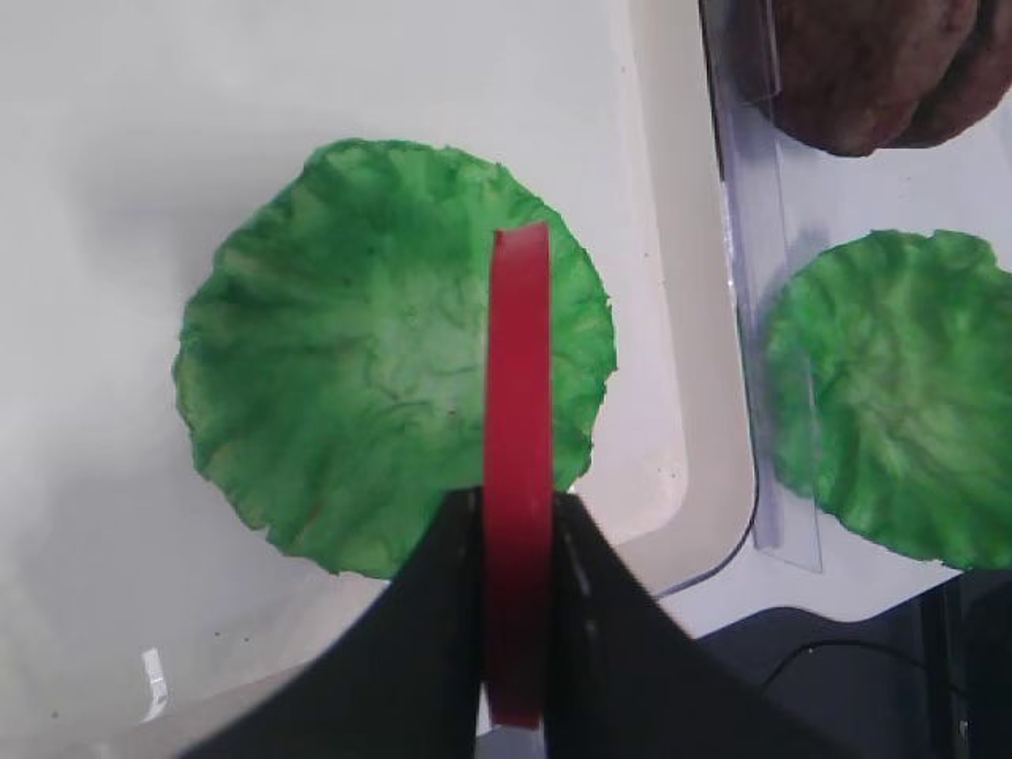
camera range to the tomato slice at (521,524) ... 9.6 centimetres
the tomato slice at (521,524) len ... 7.0 centimetres
